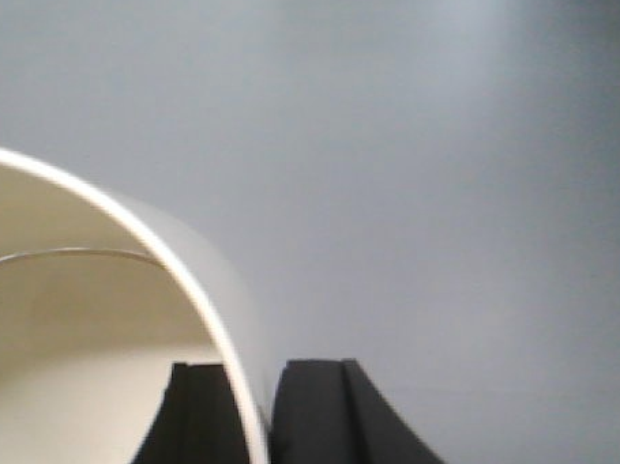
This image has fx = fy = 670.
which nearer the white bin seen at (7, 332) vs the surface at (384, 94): The white bin seen at (7, 332).
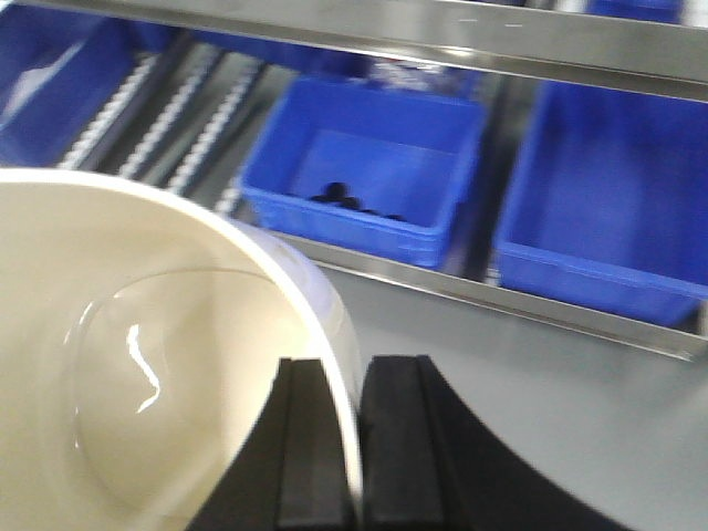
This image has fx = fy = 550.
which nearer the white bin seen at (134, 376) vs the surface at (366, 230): The white bin seen at (134, 376).
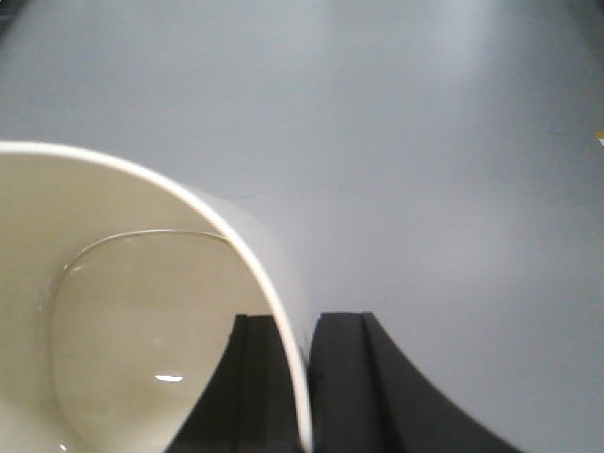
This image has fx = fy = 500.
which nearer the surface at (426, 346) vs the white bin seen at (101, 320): The white bin seen at (101, 320).
